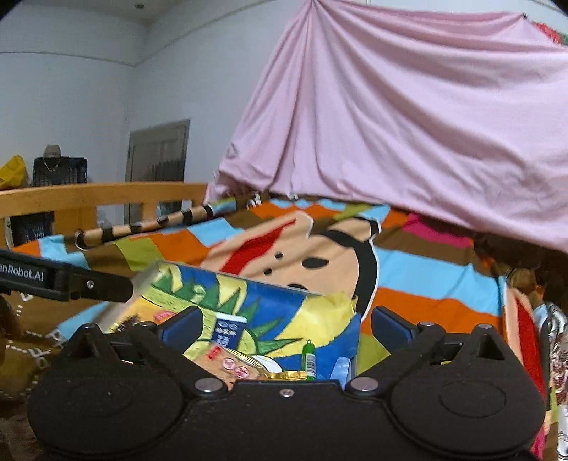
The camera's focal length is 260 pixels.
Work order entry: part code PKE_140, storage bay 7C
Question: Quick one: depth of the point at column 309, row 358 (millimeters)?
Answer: About 311 millimeters.

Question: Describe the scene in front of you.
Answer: Your black gripper parts are in the foreground, in front of a shallow tray with a colourful leaf-patterned lining that holds several small items, including a dark blue packet and a small green bottle-like object. Around and behind it is a boldly patterned, multicoloured fabric. Farther back are a wooden rail, a pale pink cloth, white walls and a grey door.

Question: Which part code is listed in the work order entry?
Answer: PKE_140

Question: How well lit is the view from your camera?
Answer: The room is evenly and fairly brightly lit, though your black gripper parts look dark.

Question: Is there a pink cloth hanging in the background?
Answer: Yes, a large pale pink cloth hangs across the upper right of the view.

